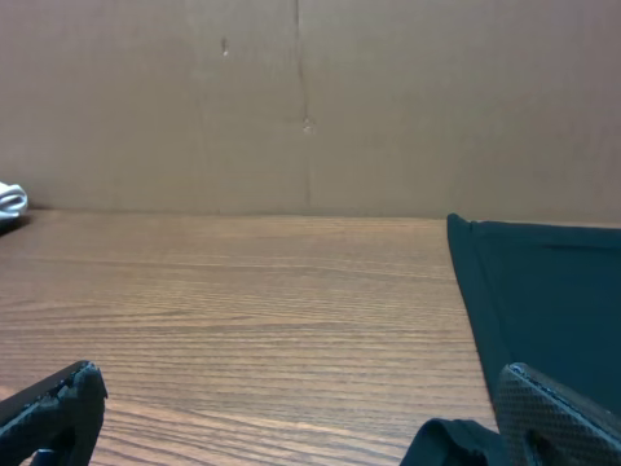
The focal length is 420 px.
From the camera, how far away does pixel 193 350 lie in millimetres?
382

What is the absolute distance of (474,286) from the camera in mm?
449

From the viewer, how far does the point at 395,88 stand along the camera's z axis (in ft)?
1.807

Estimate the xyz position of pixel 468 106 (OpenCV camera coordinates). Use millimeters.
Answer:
(206, -164, 549)

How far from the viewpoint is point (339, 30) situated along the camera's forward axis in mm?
527

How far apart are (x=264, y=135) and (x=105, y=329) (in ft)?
1.100

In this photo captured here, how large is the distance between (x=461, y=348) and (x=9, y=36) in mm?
723

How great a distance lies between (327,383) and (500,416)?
0.851ft

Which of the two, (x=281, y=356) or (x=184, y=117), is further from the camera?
(x=184, y=117)

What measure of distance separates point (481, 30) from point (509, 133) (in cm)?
13.6

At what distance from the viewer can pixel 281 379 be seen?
345 millimetres

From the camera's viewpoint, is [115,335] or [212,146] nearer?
[115,335]

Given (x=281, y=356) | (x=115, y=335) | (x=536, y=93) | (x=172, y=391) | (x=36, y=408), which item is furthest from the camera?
(x=536, y=93)

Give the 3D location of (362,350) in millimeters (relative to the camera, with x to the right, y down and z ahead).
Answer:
(46, 103, 373)

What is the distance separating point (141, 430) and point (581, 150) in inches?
23.53

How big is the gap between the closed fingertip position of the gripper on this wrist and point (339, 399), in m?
0.249

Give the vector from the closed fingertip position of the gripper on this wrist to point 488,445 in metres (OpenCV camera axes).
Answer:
(0.119, 0.105, 0.182)

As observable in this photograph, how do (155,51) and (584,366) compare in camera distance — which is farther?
(155,51)

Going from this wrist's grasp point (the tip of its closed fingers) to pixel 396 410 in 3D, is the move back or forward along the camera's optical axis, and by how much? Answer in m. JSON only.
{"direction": "forward", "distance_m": 0.218}

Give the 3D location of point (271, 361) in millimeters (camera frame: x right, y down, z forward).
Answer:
(-35, 112, 365)

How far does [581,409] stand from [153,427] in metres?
0.309

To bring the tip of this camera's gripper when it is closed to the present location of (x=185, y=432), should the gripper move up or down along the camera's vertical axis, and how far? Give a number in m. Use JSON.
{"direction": "down", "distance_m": 0.111}

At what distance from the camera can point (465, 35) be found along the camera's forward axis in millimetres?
512

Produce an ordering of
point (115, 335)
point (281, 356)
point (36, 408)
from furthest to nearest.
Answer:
point (115, 335)
point (281, 356)
point (36, 408)

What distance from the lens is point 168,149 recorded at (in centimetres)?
63.6

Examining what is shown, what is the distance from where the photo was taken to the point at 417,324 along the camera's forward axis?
40.2 centimetres

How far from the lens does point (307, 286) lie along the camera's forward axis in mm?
470
